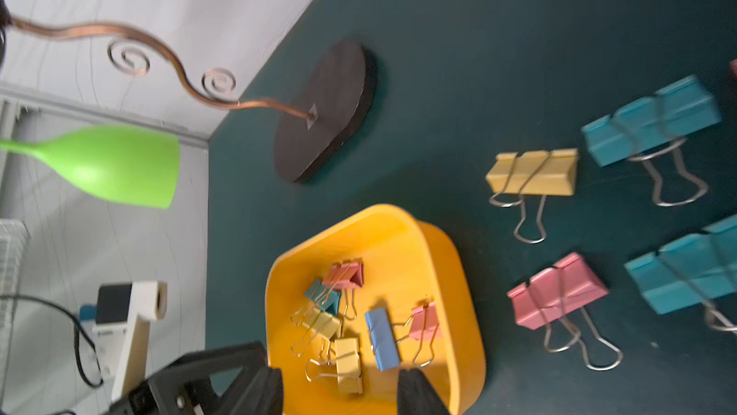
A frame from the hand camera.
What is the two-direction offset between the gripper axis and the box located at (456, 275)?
Right: 3.8 inches / down: 2.4 inches.
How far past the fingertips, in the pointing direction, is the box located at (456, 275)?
Around 5.3 inches.
